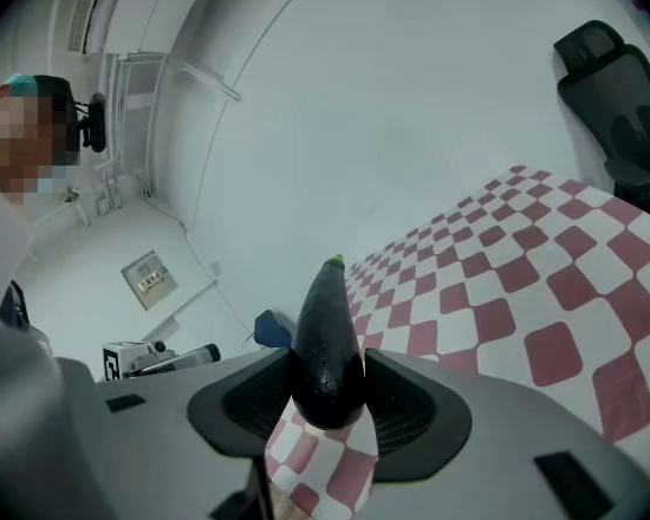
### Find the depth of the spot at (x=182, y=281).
Roughly 1.723 metres

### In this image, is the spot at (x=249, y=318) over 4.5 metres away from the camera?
No

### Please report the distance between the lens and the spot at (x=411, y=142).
Roughly 0.628 metres

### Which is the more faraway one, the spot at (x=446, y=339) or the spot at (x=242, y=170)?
The spot at (x=242, y=170)

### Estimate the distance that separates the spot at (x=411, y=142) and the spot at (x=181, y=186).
Roughly 2.092 metres

